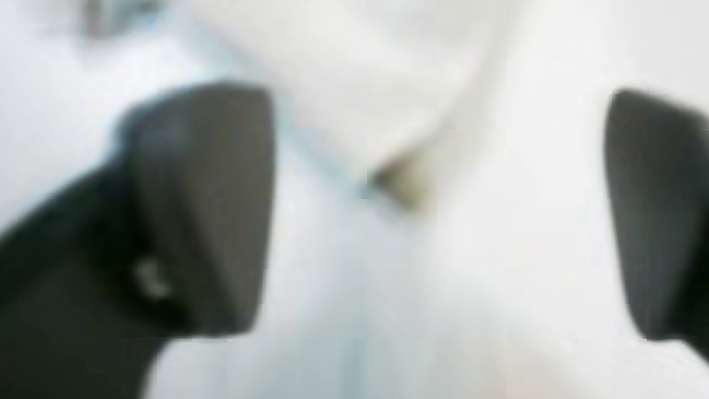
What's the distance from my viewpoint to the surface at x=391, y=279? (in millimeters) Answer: It's roughly 172 mm from the lens.
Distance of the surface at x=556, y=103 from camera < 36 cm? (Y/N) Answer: Y
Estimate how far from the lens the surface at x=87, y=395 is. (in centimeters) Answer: Around 7.2 cm.
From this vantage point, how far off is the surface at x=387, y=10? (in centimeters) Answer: The surface at x=387, y=10 sits about 18.5 cm away.
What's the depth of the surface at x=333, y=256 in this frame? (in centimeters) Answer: It's 17.7 cm away.
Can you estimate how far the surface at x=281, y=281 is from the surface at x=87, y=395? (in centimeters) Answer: approx 10.7 cm
